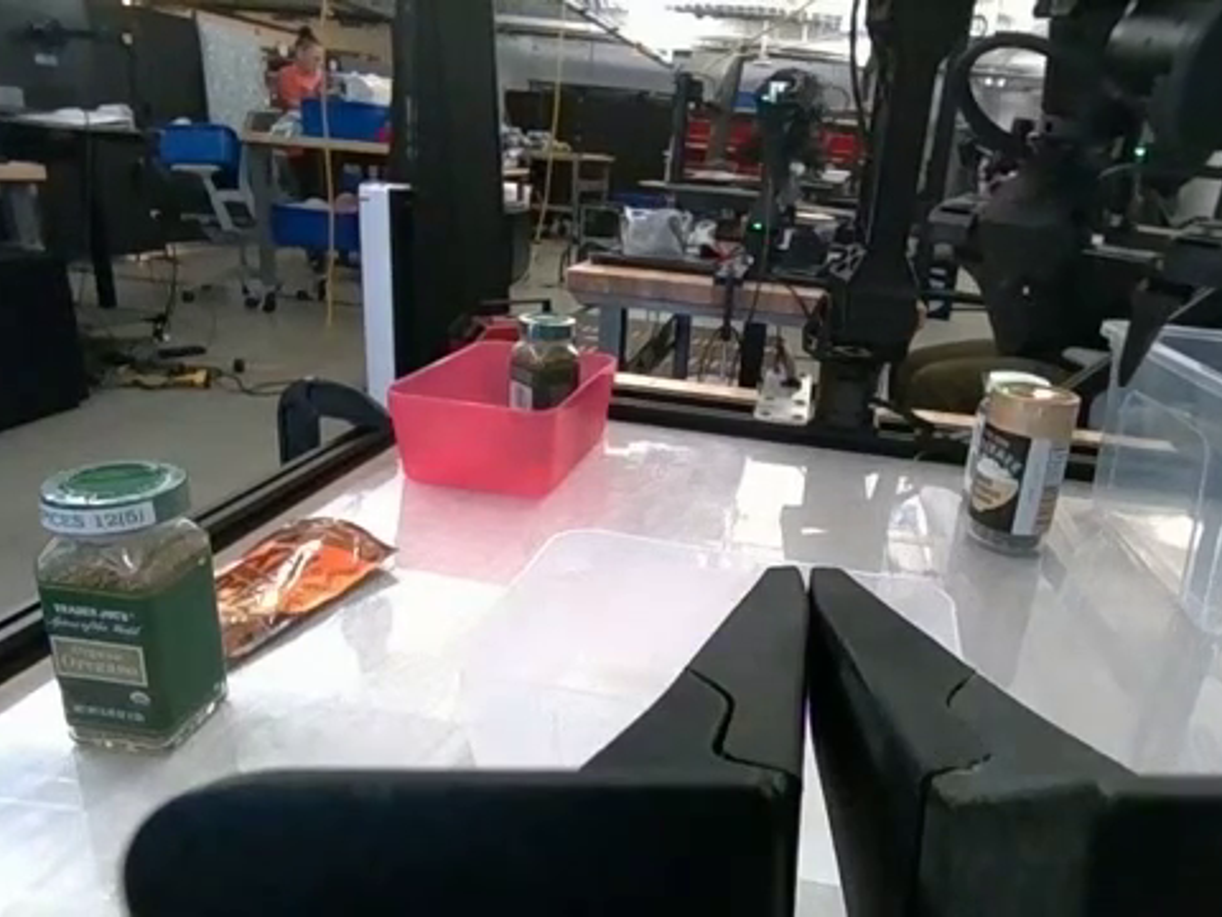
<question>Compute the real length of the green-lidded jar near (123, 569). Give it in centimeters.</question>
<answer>approximately 11.3 centimeters</answer>
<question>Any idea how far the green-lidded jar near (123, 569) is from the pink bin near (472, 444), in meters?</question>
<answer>approximately 0.292 meters</answer>
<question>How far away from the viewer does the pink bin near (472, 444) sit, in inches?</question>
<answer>approximately 22.9 inches</answer>
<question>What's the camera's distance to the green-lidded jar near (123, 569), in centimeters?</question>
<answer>approximately 29.7 centimeters</answer>
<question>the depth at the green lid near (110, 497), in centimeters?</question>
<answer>approximately 29.0 centimeters</answer>
